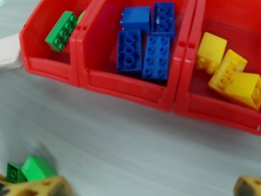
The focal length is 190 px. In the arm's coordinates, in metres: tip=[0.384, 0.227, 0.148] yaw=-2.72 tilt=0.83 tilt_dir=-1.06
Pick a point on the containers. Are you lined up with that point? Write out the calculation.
Containers: at (174, 98)
Where the gripper would land if it went straight down: (167, 174)
Gap right in the image ≈ 0.010 m
Gap up in the image ≈ 0.081 m
Image right, in the arm's axes = (cos(yaw), sin(yaw)) = (cos(-2.72), sin(-2.72)) = (-0.912, -0.409)
Image up, in the arm's axes = (-sin(yaw), cos(yaw)) = (0.409, -0.912)
Move = gap right · image right + gap up · image up = 0.010 · (-0.912, -0.409) + 0.081 · (0.409, -0.912) = (0.024, -0.078) m
Goal = tip + move = (0.384, 0.227) + (0.024, -0.078) = (0.408, 0.149) m
Distance to move = √(0.024² + (-0.078)²) = 0.082 m
Lined up (within 0.02 m)? 0.082 ≥ 0.02, so no
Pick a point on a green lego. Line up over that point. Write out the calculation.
Green lego: at (61, 31)
Where the gripper would land if it went straight down: (167, 174)
Gap right in the image ≈ -0.162 m
Gap up in the image ≈ 0.204 m
Image right, in the arm's axes = (cos(yaw), sin(yaw)) = (cos(-2.72), sin(-2.72)) = (-0.912, -0.409)
Image up, in the arm's axes = (-sin(yaw), cos(yaw)) = (0.409, -0.912)
Move = gap right · image right + gap up · image up = -0.162 · (-0.912, -0.409) + 0.204 · (0.409, -0.912) = (0.231, -0.120) m
Goal = tip + move = (0.384, 0.227) + (0.231, -0.120) = (0.615, 0.107) m
Distance to move = √(0.231² + (-0.120)²) = 0.260 m
Lined up before the move (within 0.02 m)? 0.260 ≥ 0.02, so no
